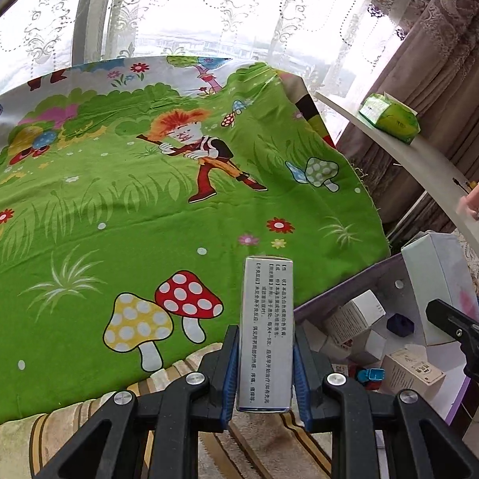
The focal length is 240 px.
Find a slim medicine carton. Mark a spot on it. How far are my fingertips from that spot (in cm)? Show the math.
Where the fingertips would meet: pixel (263, 331), depth ≈ 13.1 cm
Slim medicine carton: pixel (266, 335), depth ≈ 10.4 cm
Ahead = object depth - fingertip depth = 10.4 - 13.1 = -2.7 cm
Right of the fingertips ≈ 0.2 cm
Down from the fingertips ≈ -0.5 cm
Total distance = √(ahead² + right² + down²) = √((-2.7)² + 0.2² + (-0.5)²) = 2.8 cm
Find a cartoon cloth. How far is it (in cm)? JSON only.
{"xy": [109, 216], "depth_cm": 24.1}
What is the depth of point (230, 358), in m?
0.10
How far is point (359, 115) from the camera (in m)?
0.49
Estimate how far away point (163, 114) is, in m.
0.38
